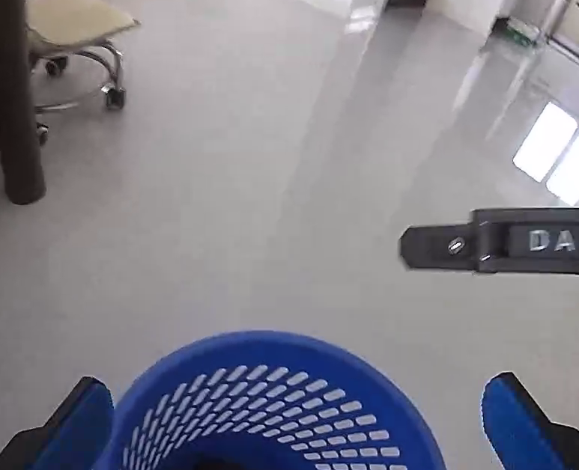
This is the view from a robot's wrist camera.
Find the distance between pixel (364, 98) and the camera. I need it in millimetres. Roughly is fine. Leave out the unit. 1347
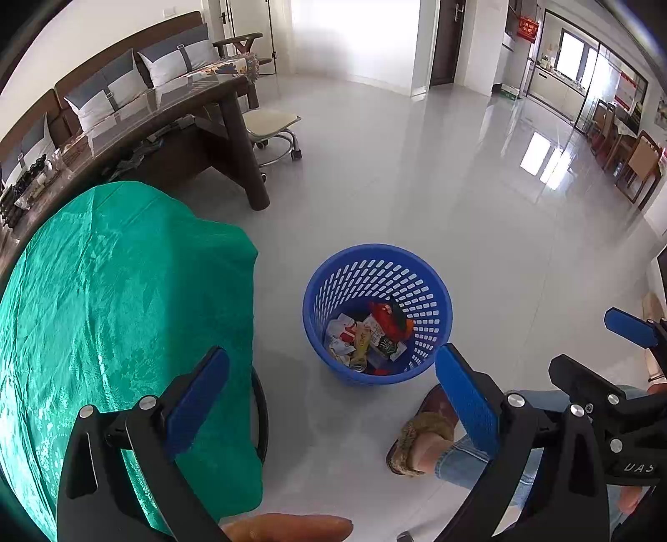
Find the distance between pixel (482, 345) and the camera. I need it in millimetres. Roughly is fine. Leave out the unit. 617
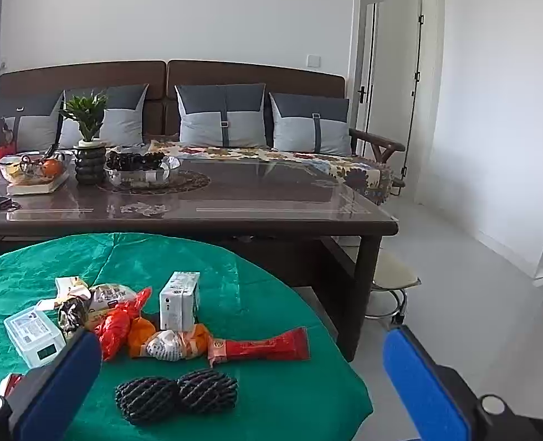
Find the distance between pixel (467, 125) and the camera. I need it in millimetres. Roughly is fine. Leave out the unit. 2397
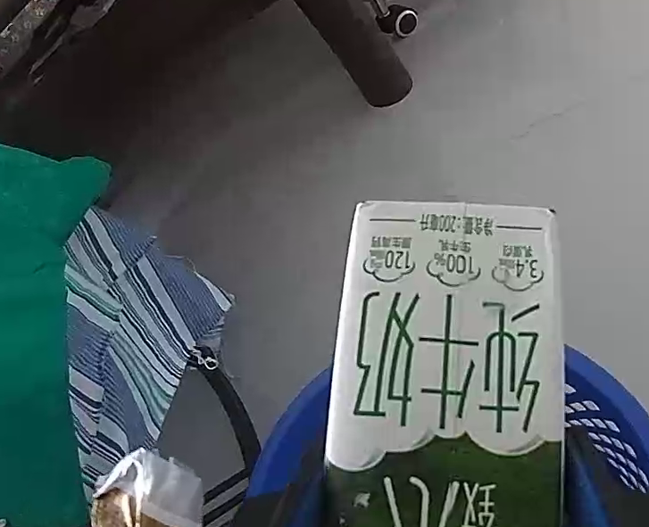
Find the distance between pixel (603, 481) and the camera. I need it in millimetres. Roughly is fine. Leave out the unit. 87
